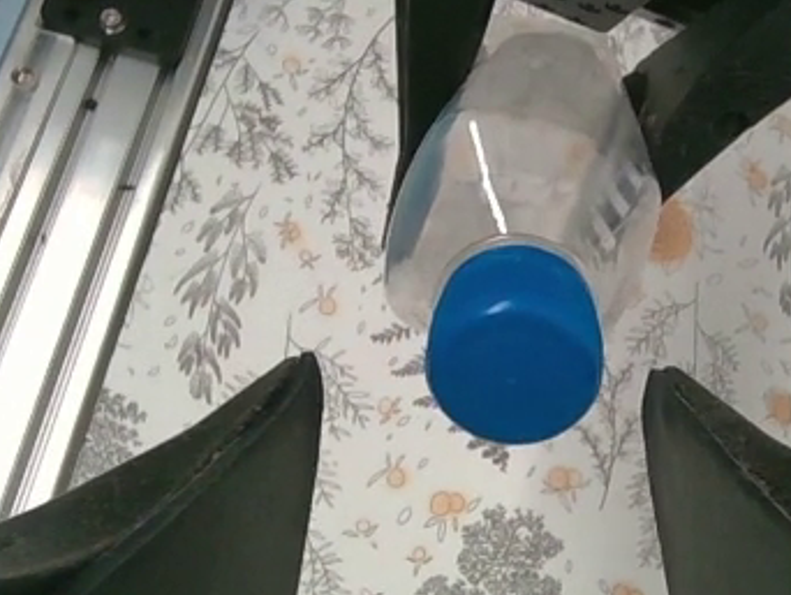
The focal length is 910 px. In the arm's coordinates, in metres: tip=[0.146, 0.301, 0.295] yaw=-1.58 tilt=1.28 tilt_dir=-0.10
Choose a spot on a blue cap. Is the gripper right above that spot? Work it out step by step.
Blue cap: at (516, 353)
Where the gripper would land: (481, 386)
Gap right in the picture ≈ 0.005 m
Gap up in the picture ≈ 0.005 m
Picture right, in the arm's axes = (cos(yaw), sin(yaw)) = (cos(-1.58), sin(-1.58)) = (-0.009, -1.000)
Picture up, in the arm's axes = (-sin(yaw), cos(yaw)) = (1.000, -0.009)
Move = gap right · picture right + gap up · picture up = 0.005 · (-0.009, -1.000) + 0.005 · (1.000, -0.009) = (0.005, -0.005) m
Goal = tip + move = (0.146, 0.301) + (0.005, -0.005) = (0.151, 0.296) m
Length of the move = √(0.005² + (-0.005)²) = 0.007 m
Lined up (within 0.02 m)? 0.007 < 0.02, so yes
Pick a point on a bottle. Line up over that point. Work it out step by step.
Bottle: at (526, 202)
Where the gripper would land: (481, 386)
Gap right in the picture ≈ 0.012 m
Gap up in the picture ≈ 0.040 m
Picture right, in the arm's axes = (cos(yaw), sin(yaw)) = (cos(-1.58), sin(-1.58)) = (-0.009, -1.000)
Picture up, in the arm's axes = (-sin(yaw), cos(yaw)) = (1.000, -0.009)
Move = gap right · picture right + gap up · picture up = 0.012 · (-0.009, -1.000) + 0.040 · (1.000, -0.009) = (0.040, -0.012) m
Goal = tip + move = (0.146, 0.301) + (0.040, -0.012) = (0.186, 0.289) m
Length of the move = √(0.040² + (-0.012)²) = 0.042 m
Already lined up (within 0.02 m)? 0.042 ≥ 0.02, so no
